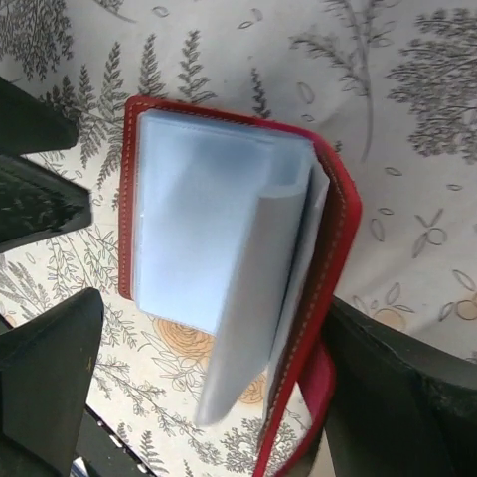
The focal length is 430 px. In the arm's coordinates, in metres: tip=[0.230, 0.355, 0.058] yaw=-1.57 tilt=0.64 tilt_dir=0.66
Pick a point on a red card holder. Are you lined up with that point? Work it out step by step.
Red card holder: pixel (306, 368)
Spot straight below the gripper: (238, 258)
Gap right in the image ≈ 0.039 m
Gap up in the image ≈ -0.014 m
Image right, in the arm's axes = (cos(yaw), sin(yaw)) = (cos(-1.57), sin(-1.57)) = (0.001, -1.000)
Image up, in the arm's axes = (-sin(yaw), cos(yaw)) = (1.000, 0.001)
Move = gap right × image right + gap up × image up = 0.039 × (0.001, -1.000) + (-0.014) × (1.000, 0.001) = (-0.014, -0.039) m
New position = tip + move = (0.230, 0.355) + (-0.014, -0.039) = (0.216, 0.316) m
Length of the move = √((-0.014)² + (-0.039)²) = 0.041 m
Lined up (within 0.02 m)? 0.041 ≥ 0.02, so no
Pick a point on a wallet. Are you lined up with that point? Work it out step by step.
Wallet: pixel (238, 201)
Spot straight below the gripper: (238, 258)
Gap right in the image ≈ 0.000 m
Gap up in the image ≈ 0.025 m
Image right, in the arm's axes = (cos(yaw), sin(yaw)) = (cos(-1.57), sin(-1.57)) = (0.001, -1.000)
Image up, in the arm's axes = (-sin(yaw), cos(yaw)) = (1.000, 0.001)
Move = gap right × image right + gap up × image up = 0.000 × (0.001, -1.000) + 0.025 × (1.000, 0.001) = (0.025, 0.000) m
New position = tip + move = (0.230, 0.355) + (0.025, 0.000) = (0.255, 0.355) m
Length of the move = √(0.025² + 0.000²) = 0.025 m
Lined up (within 0.02 m)? 0.025 ≥ 0.02, so no
